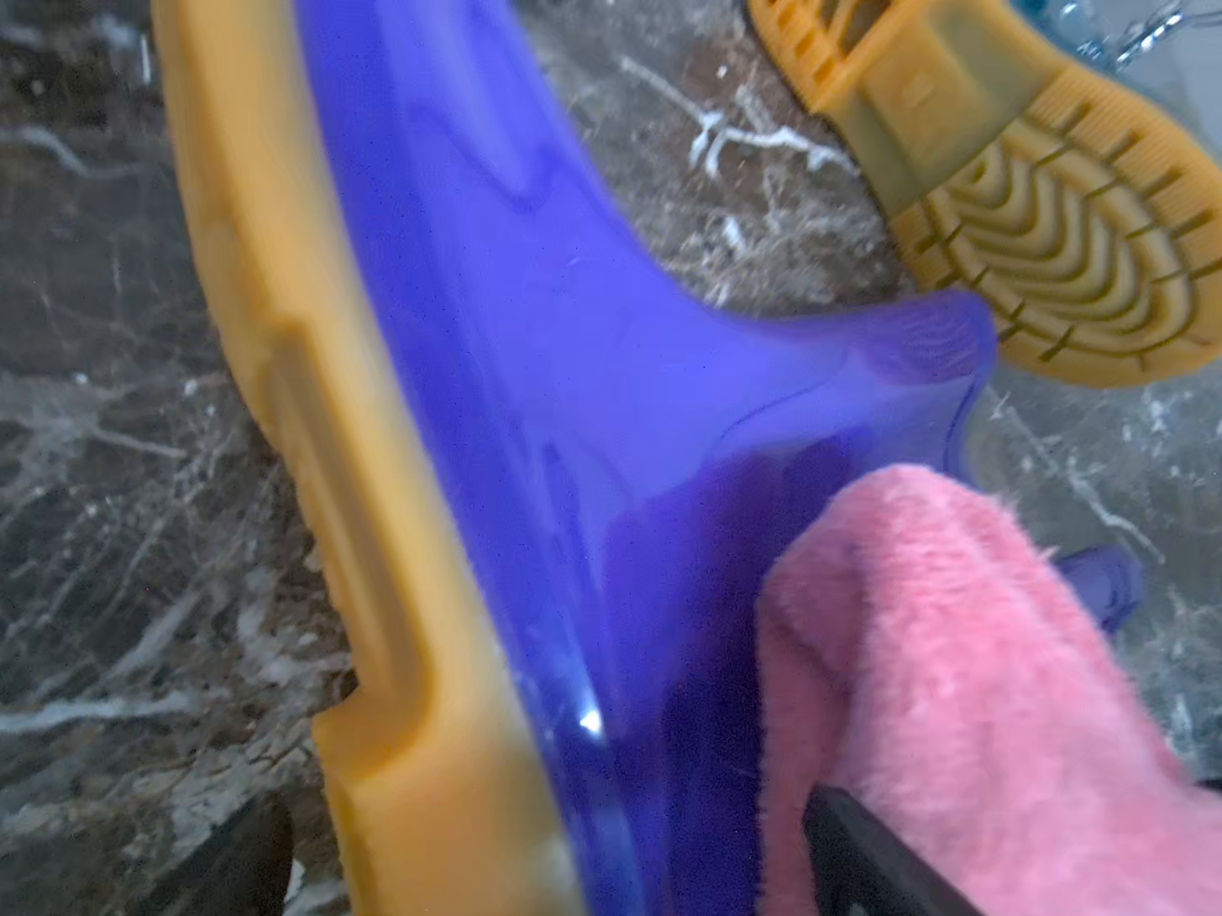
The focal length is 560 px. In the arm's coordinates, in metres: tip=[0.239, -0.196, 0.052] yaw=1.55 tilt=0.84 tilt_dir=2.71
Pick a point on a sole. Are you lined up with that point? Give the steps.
Sole: pixel (1053, 197)
Where the gripper would land if lowered straight down: (465, 779)
Gap right in the image ≈ 0.207 m
Gap up in the image ≈ 0.188 m
Image right, in the arm's axes = (cos(yaw), sin(yaw)) = (cos(1.55), sin(1.55)) = (0.021, 1.000)
Image up, in the arm's axes = (-sin(yaw), cos(yaw)) = (-1.000, 0.021)
Move = gap right * image right + gap up * image up = 0.207 * (0.021, 1.000) + 0.188 * (-1.000, 0.021) = (-0.184, 0.211) m
Target = tip + move = (0.239, -0.196) + (-0.184, 0.211) = (0.055, 0.015) m
Distance to move = sqrt((-0.184)^2 + 0.211^2) = 0.280 m
Lined up (within 0.02 m)? 0.280 >= 0.02, so no
